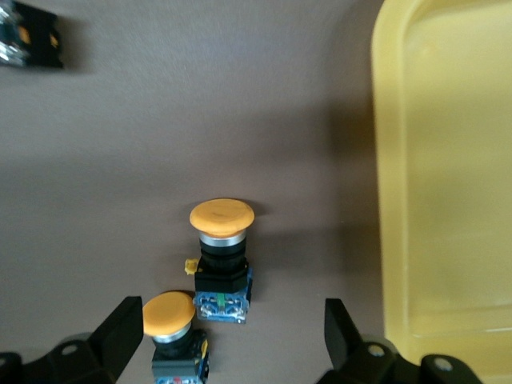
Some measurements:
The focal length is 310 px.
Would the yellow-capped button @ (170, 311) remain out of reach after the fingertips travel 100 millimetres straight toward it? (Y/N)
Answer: N
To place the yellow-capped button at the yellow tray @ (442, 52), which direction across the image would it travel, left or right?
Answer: right
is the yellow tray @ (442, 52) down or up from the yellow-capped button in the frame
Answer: up
